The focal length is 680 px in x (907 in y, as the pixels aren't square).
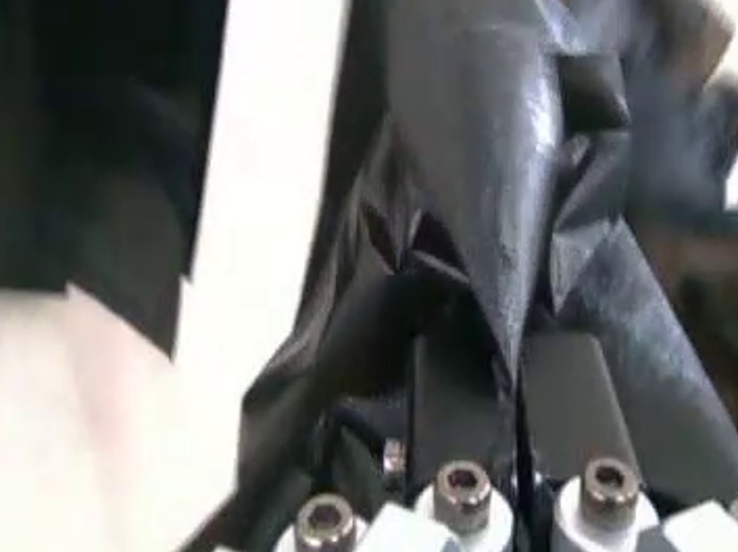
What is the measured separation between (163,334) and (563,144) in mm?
346

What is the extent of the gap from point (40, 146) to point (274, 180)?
202 mm

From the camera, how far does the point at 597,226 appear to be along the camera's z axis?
0.126 m

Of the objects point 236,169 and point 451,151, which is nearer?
point 451,151

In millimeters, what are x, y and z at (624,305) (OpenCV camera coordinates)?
(48, 4, 121)

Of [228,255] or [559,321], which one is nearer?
[559,321]

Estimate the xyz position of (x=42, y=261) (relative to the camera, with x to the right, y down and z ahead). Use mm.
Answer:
(-198, -6, 434)

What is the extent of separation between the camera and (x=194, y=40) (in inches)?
16.08

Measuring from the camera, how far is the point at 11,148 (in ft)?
1.277

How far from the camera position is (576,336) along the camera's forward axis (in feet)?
0.357

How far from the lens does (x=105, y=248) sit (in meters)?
0.436

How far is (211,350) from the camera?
0.601 m

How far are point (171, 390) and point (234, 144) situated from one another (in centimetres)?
17.4

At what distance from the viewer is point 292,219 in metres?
0.597

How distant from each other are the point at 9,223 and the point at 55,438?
0.169m

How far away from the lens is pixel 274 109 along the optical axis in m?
0.537

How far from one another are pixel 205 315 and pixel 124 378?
7.3 centimetres

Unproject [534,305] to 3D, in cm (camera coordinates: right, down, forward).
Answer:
(2.9, 0.4, 11.3)

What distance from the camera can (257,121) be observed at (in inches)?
20.95

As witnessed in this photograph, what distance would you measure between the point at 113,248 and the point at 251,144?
137mm
